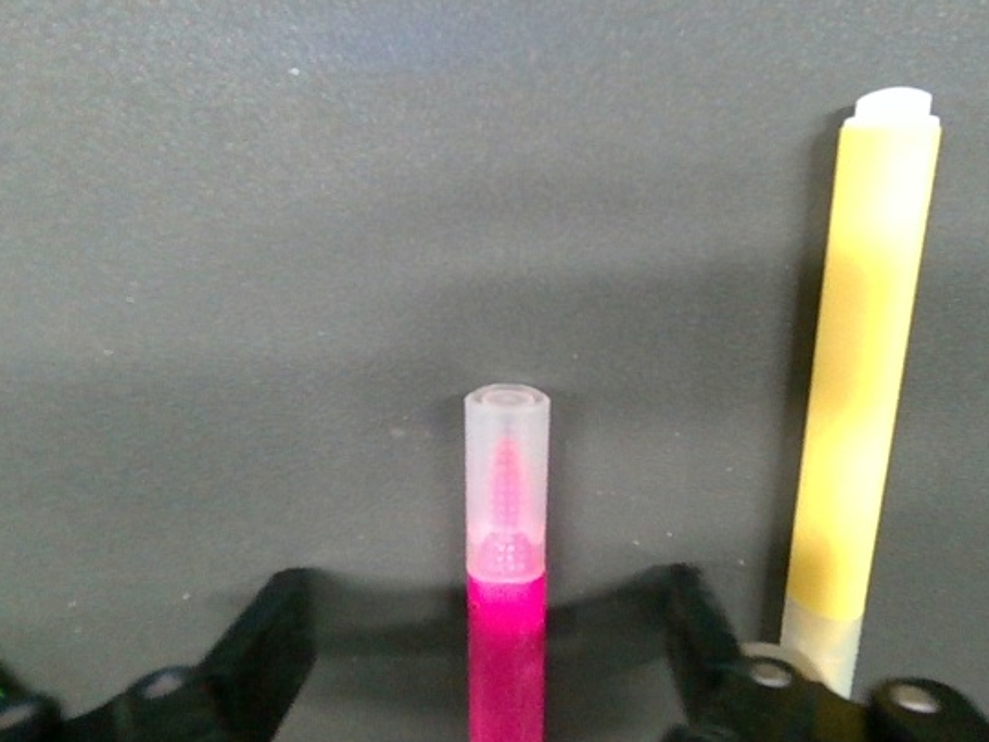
Determine whether the pink marker at x=504, y=612 is within 7.4 cm of the end-effector fingertips. True or false?
=> True.
